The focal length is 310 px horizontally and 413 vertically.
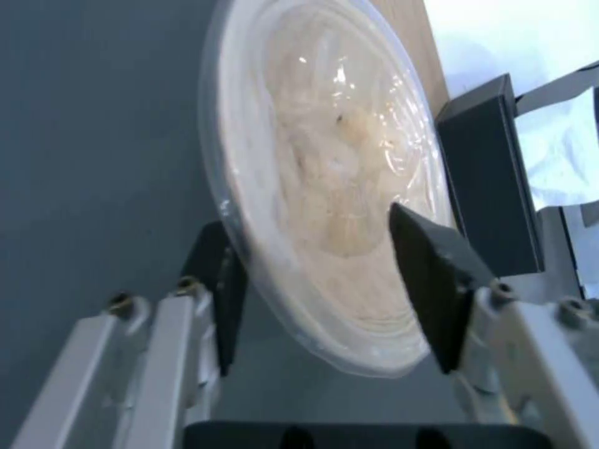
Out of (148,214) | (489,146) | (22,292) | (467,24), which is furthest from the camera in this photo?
(467,24)

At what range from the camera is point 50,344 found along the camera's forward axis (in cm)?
11.0

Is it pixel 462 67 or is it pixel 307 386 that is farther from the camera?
pixel 462 67

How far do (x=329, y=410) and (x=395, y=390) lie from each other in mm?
89

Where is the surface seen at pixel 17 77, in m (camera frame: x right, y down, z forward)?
(-0.105, -0.042, 0.113)

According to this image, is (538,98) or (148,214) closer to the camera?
(148,214)

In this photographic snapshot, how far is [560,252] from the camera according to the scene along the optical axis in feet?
7.233

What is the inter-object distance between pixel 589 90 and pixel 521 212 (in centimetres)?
14.5

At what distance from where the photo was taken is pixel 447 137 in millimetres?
432

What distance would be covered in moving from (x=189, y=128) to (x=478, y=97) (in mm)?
432

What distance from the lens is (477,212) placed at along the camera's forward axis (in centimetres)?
44.3

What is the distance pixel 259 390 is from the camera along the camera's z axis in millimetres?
170

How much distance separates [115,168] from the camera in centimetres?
13.3

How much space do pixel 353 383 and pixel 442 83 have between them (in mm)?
462

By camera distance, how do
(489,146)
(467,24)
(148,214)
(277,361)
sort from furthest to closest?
(467,24), (489,146), (277,361), (148,214)

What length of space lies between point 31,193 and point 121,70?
0.056m

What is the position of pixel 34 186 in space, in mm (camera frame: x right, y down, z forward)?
(-98, -11, 112)

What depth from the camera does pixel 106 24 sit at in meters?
0.139

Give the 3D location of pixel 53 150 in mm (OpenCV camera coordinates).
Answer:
(-95, -23, 118)

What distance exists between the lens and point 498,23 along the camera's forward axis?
1.597ft

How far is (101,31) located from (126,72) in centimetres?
1.6

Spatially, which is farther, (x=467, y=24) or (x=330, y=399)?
(x=467, y=24)

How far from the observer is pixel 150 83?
0.149 meters
